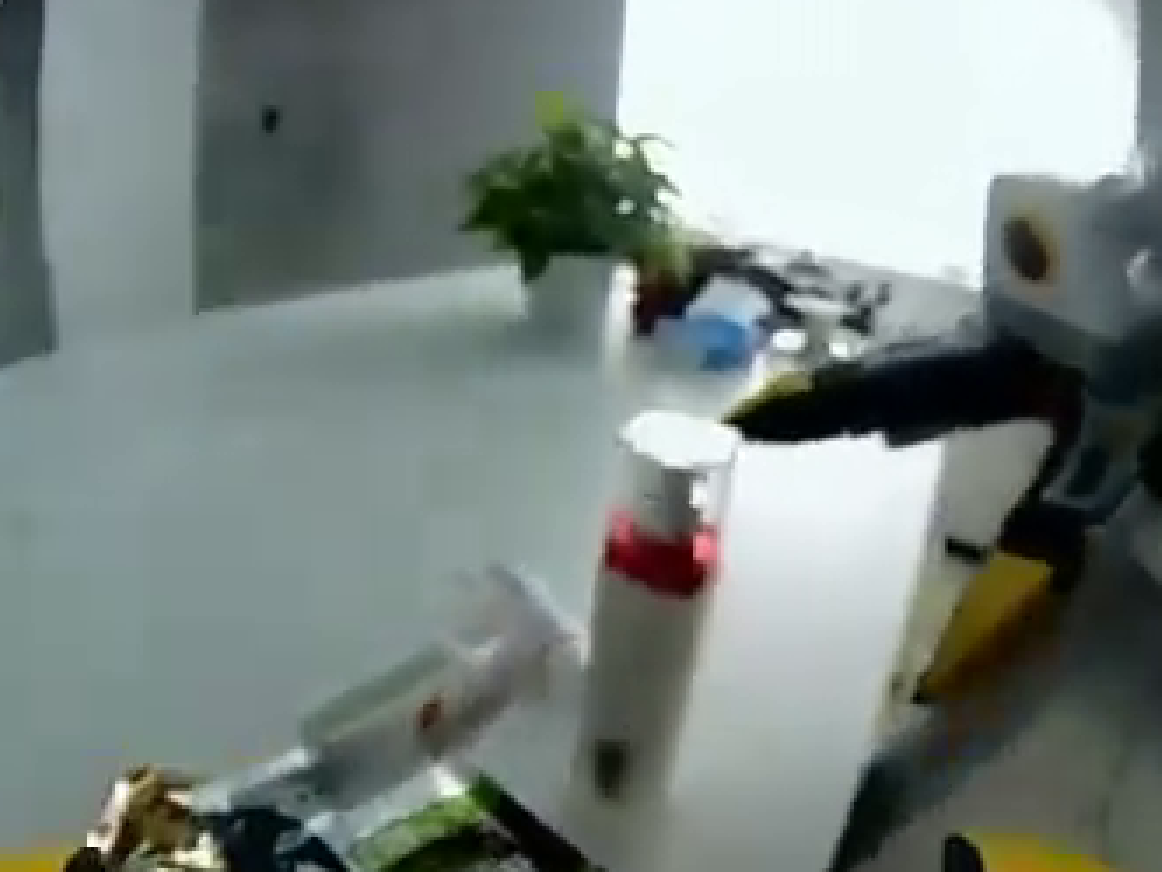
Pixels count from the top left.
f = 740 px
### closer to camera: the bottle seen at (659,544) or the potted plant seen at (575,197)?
the bottle

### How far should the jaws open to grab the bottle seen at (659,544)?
3.9 centimetres

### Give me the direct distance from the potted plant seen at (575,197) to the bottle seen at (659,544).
91.1 centimetres

